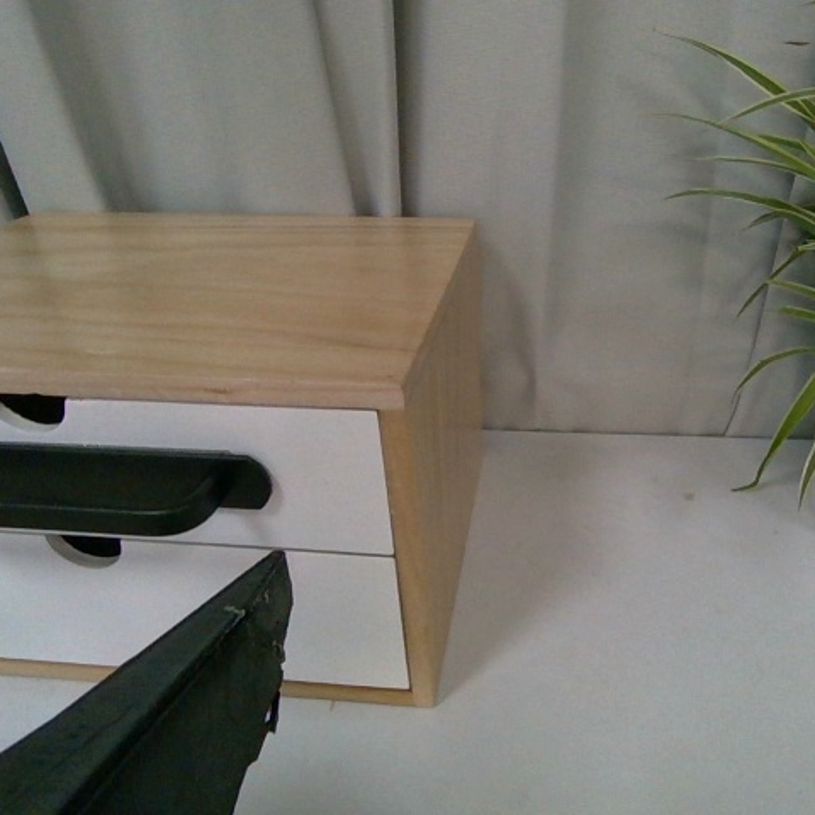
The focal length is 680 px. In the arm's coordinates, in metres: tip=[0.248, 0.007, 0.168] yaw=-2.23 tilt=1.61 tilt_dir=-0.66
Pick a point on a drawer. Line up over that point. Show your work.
Drawer: pixel (326, 505)
Spot straight below the gripper: below the image
Error right in the image: about -0.088 m
Error up in the image: about 0.174 m
Image right, in the arm's axes = (cos(yaw), sin(yaw)) = (cos(-2.23), sin(-2.23)) = (-0.612, -0.790)
Image up, in the arm's axes = (-sin(yaw), cos(yaw)) = (0.790, -0.612)
Move = error right * image right + error up * image up = -0.088 * (-0.612, -0.790) + 0.174 * (0.790, -0.612) = (0.191, -0.037) m
Target = tip + move = (0.248, 0.007) + (0.191, -0.037) = (0.439, -0.030) m
Length of the move = sqrt(0.191^2 + (-0.037)^2) = 0.195 m
Lined up already (within 0.02 m)? 0.195 >= 0.02, so no
